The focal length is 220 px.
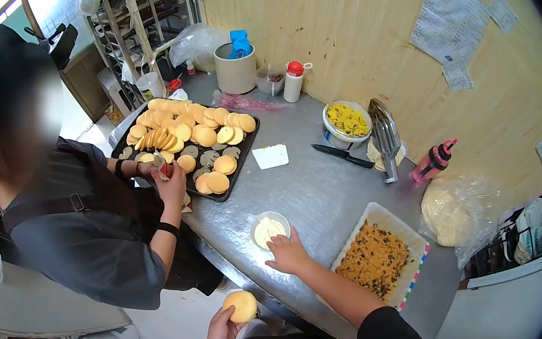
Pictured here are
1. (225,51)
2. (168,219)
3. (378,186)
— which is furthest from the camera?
(225,51)

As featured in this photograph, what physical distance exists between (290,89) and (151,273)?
839mm

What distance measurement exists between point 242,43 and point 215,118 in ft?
1.21

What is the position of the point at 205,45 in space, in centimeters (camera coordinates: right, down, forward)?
(-29.6, -58.0, 84.6)

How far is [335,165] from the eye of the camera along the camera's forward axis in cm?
80.9

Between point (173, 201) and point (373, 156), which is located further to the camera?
point (373, 156)

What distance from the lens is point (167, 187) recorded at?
0.52 meters

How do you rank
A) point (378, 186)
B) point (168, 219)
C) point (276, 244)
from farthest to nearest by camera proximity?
point (378, 186) > point (276, 244) > point (168, 219)

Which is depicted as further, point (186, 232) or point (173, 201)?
point (186, 232)

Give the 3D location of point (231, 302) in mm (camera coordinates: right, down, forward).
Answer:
(-86, 303, 417)

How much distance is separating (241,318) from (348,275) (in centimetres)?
36.1

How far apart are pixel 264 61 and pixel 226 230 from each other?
810mm

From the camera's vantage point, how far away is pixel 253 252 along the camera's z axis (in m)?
0.65

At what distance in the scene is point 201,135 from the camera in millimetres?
804

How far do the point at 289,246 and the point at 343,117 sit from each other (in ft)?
1.75

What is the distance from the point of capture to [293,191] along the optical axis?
0.74 m

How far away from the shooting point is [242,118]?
0.84 metres

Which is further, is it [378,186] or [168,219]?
[378,186]

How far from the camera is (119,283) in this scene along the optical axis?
0.27 metres

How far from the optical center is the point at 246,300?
1.369ft

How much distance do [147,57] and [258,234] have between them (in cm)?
96.3

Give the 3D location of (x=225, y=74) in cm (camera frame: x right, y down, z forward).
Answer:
(-20.2, -42.8, 88.6)

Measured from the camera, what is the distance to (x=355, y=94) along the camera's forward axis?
805mm
